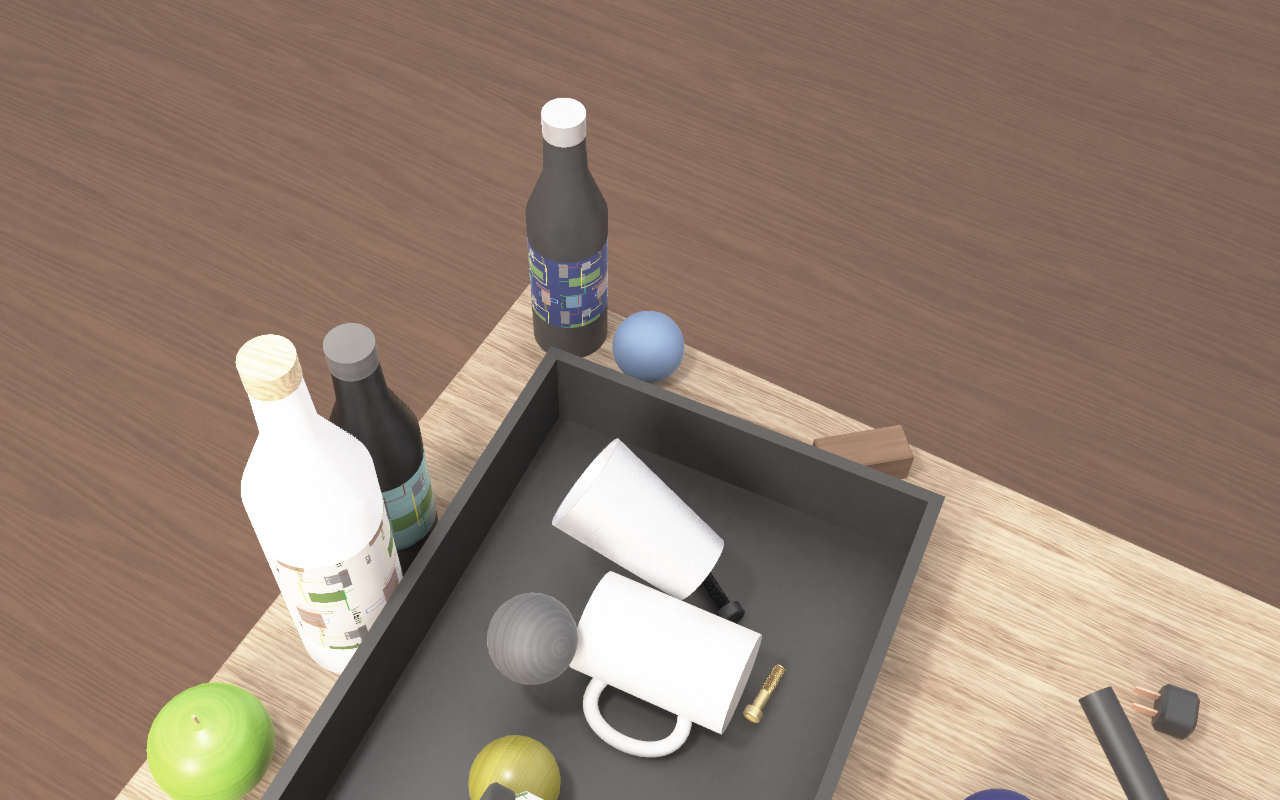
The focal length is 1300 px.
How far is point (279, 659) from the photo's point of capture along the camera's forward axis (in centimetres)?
88.0

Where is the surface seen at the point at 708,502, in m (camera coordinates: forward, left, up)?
(0.958, -0.051, -0.076)

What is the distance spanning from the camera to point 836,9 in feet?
9.142

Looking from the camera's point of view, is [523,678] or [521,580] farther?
[521,580]

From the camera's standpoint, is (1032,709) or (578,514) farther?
(1032,709)

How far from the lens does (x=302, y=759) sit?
0.764 meters

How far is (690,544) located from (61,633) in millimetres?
1403

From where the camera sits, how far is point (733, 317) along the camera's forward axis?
2278mm

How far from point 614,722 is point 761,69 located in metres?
2.036

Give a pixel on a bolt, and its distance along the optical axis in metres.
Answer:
(764,695), 0.860 metres

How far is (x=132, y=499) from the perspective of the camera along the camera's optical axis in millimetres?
2033

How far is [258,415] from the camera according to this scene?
0.674 meters

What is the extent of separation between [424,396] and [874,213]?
91.2cm

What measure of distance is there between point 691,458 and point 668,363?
0.078m

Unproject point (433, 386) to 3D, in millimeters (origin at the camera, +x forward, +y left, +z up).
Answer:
(2175, 346, 23)

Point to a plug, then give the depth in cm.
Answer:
(1171, 710), 84.7 cm

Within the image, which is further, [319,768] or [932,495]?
[932,495]

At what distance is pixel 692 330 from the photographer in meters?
2.259

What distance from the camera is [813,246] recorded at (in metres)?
2.381
